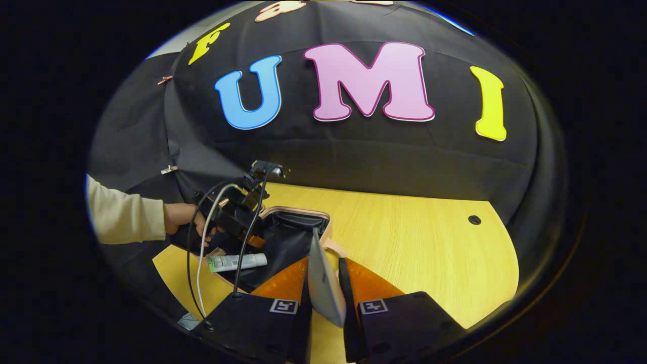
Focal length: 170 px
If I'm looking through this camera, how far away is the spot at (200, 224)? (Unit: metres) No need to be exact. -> 0.23 m
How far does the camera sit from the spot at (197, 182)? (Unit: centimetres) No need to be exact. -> 69 cm
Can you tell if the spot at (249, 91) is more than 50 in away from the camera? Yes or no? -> no
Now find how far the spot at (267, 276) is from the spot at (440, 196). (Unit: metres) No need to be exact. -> 0.65 m
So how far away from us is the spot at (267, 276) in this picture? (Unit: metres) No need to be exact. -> 0.31 m
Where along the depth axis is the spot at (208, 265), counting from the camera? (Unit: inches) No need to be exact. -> 10 in
